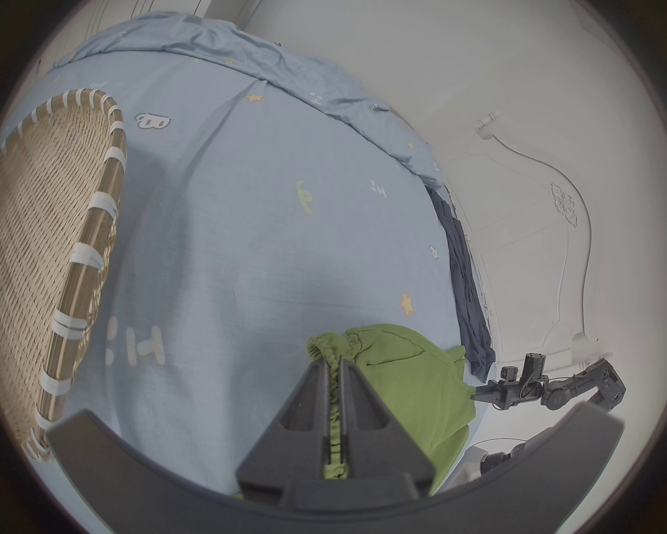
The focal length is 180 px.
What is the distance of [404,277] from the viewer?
300 mm

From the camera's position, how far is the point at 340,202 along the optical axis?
26.3cm

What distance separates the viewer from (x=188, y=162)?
140 mm

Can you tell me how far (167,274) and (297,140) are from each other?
0.268m

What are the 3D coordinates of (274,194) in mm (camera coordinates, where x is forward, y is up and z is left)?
(195, 84, 69)

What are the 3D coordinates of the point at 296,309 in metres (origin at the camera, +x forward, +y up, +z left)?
(0.167, -0.040, 0.035)

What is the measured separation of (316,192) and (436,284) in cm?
32.9

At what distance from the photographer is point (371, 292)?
0.780ft

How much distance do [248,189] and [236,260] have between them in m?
0.085

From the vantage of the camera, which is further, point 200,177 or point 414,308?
point 414,308

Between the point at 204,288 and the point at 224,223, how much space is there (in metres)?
0.064

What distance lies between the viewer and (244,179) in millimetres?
177

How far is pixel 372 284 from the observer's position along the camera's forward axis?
24.4 centimetres

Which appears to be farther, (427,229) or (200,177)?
(427,229)

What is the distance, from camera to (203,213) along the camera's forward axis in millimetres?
140

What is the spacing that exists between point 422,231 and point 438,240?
0.347 ft

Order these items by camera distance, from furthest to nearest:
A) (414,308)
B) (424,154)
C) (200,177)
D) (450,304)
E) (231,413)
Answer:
(424,154) → (450,304) → (414,308) → (200,177) → (231,413)

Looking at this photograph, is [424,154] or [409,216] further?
[424,154]

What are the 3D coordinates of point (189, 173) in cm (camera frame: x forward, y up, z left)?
(13.9, 9.5, 14.6)

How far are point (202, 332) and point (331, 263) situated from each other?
0.150 m

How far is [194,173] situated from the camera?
14.2 centimetres

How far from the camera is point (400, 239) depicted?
13.30 inches

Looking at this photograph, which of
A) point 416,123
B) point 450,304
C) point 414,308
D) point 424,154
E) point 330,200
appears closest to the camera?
point 330,200
